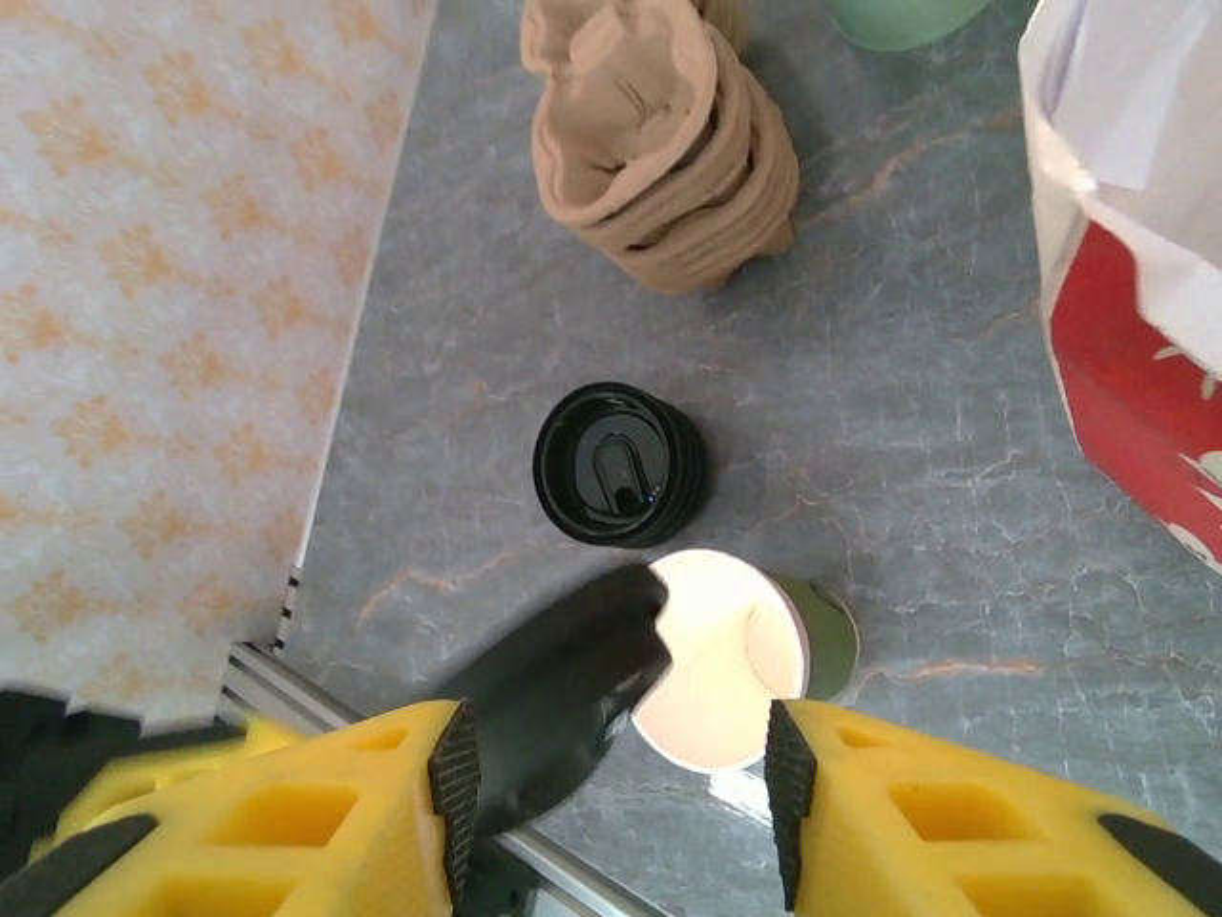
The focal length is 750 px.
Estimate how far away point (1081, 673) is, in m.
0.318
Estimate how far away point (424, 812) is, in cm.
7.3
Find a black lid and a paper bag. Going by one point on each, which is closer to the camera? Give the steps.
Black lid: pixel (621, 463), depth ~ 42.1 cm
Paper bag: pixel (1121, 75), depth ~ 12.5 cm
Comparison: 12.5 < 42.1
Closer: paper bag
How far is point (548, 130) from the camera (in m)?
0.387
